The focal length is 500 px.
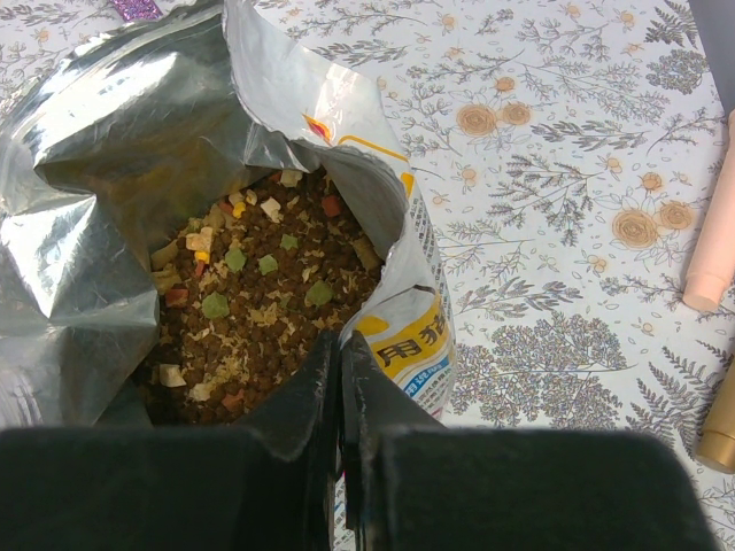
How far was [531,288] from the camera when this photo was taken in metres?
0.44

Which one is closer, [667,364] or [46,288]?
[46,288]

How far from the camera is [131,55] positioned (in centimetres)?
18.6

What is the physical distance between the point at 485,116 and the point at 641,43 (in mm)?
198

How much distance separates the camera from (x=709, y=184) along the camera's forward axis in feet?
1.57

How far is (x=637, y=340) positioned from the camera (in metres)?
0.42

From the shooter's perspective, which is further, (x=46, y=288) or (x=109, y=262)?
(x=109, y=262)

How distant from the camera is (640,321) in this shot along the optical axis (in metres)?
0.43

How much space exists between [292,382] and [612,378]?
384 mm

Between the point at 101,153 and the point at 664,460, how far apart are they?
0.22 m

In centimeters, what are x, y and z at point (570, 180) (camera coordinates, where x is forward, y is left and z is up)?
(48.2, -19.2, 9.0)

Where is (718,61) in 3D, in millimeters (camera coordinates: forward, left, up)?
(538, -368, 225)

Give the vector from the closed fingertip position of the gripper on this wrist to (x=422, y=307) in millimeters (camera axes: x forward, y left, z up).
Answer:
(3, -24, 10)

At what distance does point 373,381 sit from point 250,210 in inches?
9.26

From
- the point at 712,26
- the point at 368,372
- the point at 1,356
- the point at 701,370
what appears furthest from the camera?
the point at 712,26

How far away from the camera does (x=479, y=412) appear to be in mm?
403

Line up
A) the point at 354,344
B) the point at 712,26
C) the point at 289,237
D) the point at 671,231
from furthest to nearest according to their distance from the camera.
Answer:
1. the point at 712,26
2. the point at 671,231
3. the point at 289,237
4. the point at 354,344

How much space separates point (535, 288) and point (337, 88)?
0.29 m

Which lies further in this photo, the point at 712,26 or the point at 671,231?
the point at 712,26

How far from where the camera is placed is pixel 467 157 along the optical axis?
1.618ft

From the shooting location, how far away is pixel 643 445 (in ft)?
0.11

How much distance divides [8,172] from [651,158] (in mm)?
518

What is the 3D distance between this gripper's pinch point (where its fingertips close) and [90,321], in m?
0.12

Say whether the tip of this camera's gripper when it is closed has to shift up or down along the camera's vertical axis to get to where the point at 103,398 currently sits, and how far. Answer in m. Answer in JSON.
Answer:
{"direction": "down", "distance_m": 0.032}

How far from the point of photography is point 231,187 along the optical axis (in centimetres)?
30.0

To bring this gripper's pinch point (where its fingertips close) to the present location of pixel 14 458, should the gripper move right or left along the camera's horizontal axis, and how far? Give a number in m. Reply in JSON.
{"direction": "left", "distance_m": 0.016}

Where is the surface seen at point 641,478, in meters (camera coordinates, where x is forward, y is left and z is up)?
(0.033, -0.018, -0.013)
